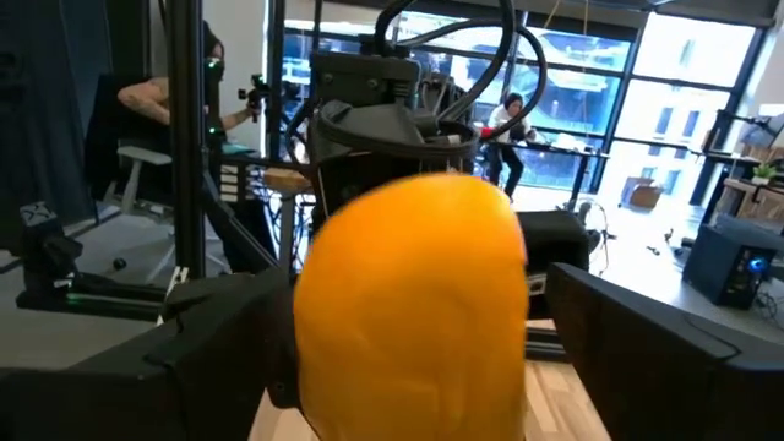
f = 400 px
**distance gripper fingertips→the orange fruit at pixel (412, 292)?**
approx. 40 mm

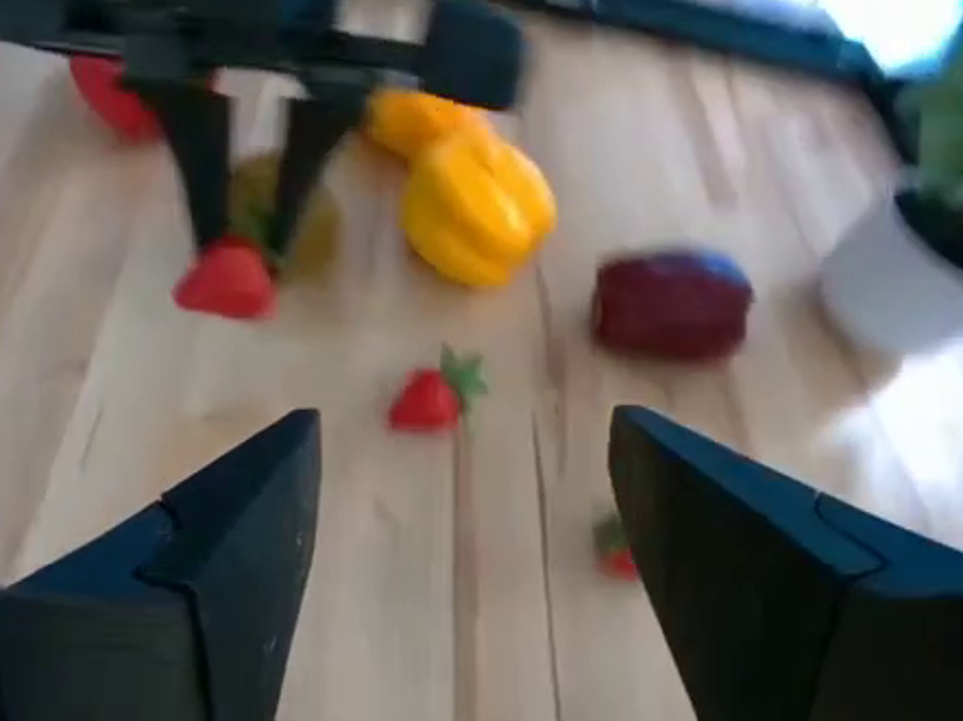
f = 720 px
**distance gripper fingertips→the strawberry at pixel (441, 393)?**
approx. 229 mm

